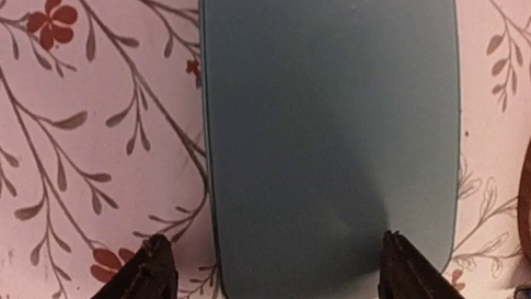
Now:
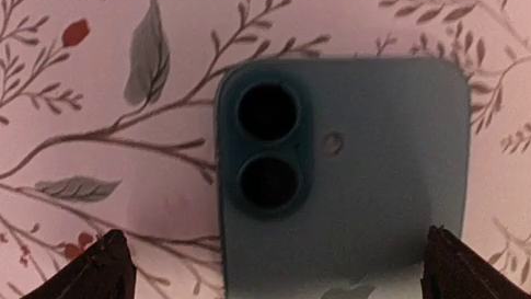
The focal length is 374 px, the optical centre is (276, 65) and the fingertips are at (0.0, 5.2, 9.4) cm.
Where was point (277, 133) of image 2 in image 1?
out of view
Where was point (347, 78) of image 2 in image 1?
out of view
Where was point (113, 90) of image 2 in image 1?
out of view
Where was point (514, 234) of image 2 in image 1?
[510, 17]
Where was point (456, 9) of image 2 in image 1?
out of view
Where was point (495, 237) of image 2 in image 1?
[490, 11]
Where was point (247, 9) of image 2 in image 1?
out of view
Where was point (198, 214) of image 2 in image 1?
out of view
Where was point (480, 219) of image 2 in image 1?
out of view
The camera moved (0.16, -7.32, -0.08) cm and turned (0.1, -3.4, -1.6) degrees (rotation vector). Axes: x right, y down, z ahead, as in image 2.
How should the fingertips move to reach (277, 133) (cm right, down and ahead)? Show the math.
Same point in image 1: out of view, so can't triangulate
Depth by eye ≈ 9.7 cm
Right of the camera = (x - centre x) × depth / focal length = (277 - 276) × 9.7 / 374 = 0.0 cm
Down from the camera = (y - centre y) × depth / focal length = (133 - 65) × 9.7 / 374 = 1.8 cm
Offset = (right, down, depth) - fingertips = (0.0, 1.8, 9.7) - (0.0, 5.2, 9.4) = (0.0, -3.4, 0.3) cm
Between the fingers? no
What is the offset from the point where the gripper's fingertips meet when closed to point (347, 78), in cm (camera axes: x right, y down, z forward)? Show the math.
Same point in image 1: out of view, so can't triangulate
Depth by eye ≈ 10.1 cm
Right of the camera = (x - centre x) × depth / focal length = (347 - 276) × 10.1 / 374 = 1.9 cm
Down from the camera = (y - centre y) × depth / focal length = (78 - 65) × 10.1 / 374 = 0.4 cm
Offset = (right, down, depth) - fingertips = (1.9, 0.4, 10.1) - (0.0, 5.2, 9.4) = (1.9, -4.8, 0.7) cm
Between the fingers? no
